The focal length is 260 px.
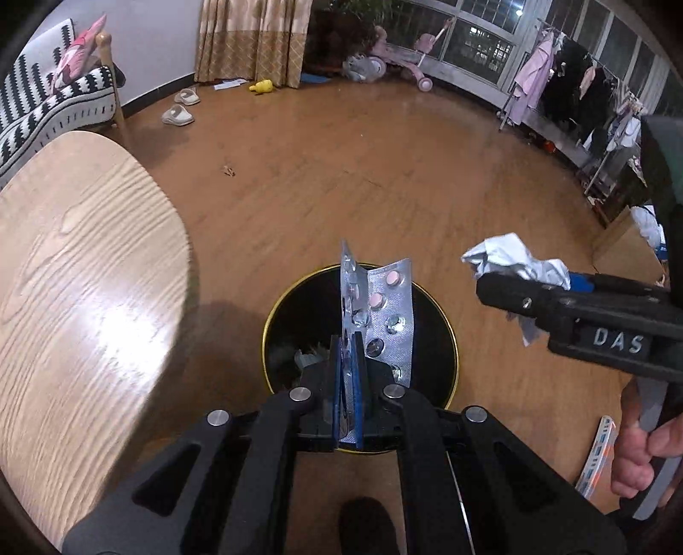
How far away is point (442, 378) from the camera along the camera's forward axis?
323mm

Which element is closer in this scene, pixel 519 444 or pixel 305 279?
pixel 519 444

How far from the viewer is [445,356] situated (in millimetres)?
330

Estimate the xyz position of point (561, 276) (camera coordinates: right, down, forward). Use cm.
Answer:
(14.9, 0.0, 13.2)

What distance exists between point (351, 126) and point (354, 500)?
4.622 ft

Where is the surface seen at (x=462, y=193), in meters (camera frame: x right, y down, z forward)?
(0.507, -0.349, 0.982)

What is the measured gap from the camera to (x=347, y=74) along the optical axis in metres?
1.643

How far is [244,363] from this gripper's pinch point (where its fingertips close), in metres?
0.440

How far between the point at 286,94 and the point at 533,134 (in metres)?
2.552

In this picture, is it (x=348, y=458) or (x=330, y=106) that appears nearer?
(x=348, y=458)

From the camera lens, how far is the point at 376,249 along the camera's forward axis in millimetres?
719

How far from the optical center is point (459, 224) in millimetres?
856

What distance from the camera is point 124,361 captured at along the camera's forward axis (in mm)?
79

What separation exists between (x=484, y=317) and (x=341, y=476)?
55.0cm

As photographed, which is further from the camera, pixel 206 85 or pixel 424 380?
pixel 206 85

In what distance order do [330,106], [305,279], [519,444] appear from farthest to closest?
[330,106] → [305,279] → [519,444]

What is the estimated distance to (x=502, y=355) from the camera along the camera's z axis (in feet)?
1.973

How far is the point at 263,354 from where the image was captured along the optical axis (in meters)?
0.272

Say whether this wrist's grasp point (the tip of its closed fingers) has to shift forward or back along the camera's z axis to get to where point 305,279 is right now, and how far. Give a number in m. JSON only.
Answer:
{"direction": "forward", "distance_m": 0.200}

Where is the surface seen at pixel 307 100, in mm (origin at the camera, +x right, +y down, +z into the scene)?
(-203, -1020, 1270)

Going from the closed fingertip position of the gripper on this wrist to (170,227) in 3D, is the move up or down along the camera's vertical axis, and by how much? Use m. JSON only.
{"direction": "up", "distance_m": 0.061}

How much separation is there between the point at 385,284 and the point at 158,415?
0.434ft

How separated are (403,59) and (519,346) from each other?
2.537m

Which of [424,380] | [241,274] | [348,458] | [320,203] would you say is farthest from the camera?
[320,203]

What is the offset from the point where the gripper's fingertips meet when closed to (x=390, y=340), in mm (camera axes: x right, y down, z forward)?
(25, -2, 0)

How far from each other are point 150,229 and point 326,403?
127 millimetres

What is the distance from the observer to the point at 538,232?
97.9 cm
